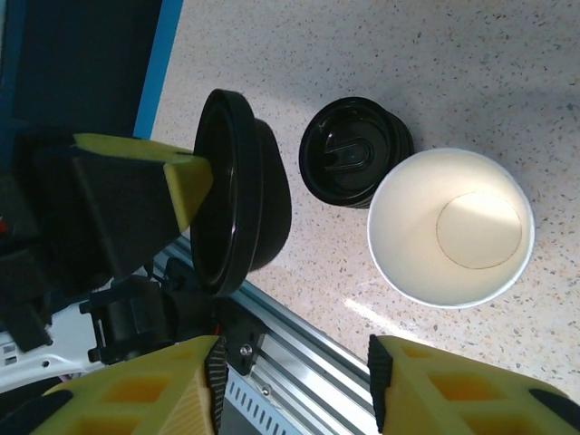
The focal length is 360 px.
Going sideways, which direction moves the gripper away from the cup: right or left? left
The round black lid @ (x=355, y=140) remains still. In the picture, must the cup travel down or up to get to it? up
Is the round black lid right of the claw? yes
